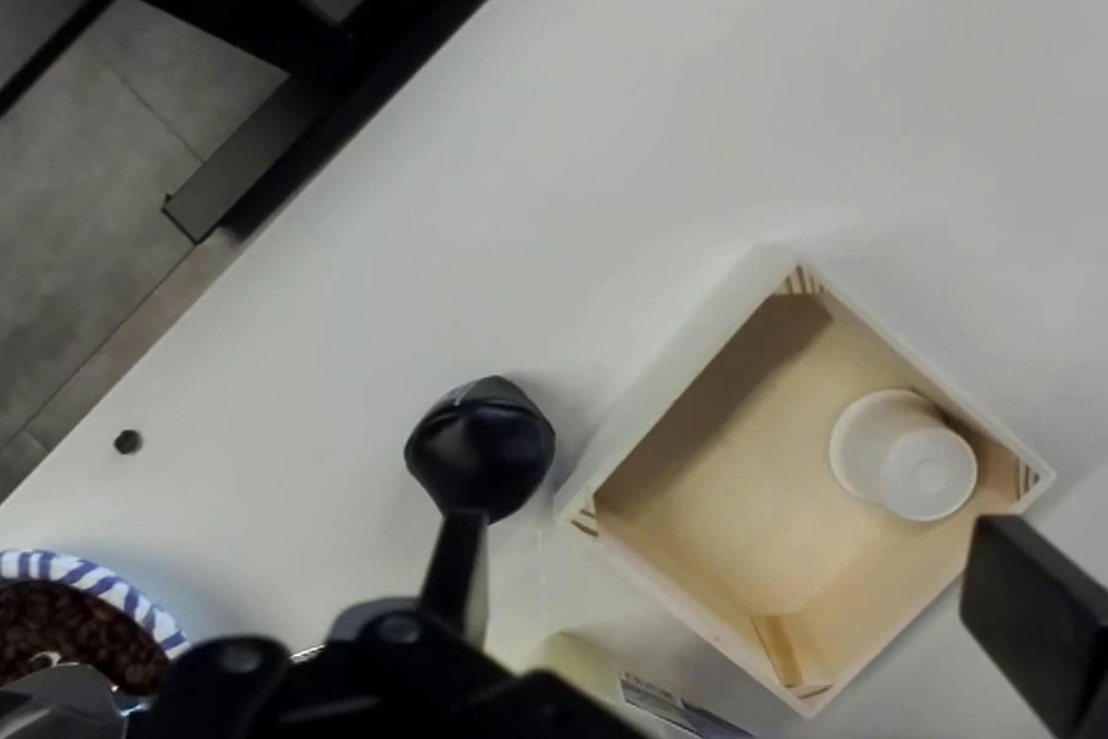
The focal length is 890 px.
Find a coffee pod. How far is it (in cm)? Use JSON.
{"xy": [902, 454], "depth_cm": 34.1}
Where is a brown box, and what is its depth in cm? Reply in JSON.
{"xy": [744, 488], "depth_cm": 39.6}
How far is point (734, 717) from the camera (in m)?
0.425
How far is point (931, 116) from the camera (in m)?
0.357
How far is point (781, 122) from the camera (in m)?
0.358
